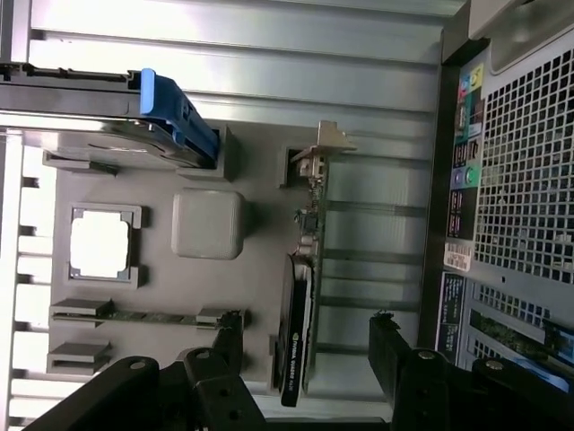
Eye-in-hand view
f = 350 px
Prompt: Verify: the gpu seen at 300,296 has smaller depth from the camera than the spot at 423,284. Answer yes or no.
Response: Yes

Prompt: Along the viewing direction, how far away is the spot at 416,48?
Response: Roughly 284 mm

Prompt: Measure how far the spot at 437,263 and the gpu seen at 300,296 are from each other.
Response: Roughly 128 mm

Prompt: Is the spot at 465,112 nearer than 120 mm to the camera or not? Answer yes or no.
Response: No

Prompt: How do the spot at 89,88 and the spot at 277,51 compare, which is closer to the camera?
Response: The spot at 89,88

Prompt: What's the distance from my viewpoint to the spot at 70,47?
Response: Roughly 284 mm

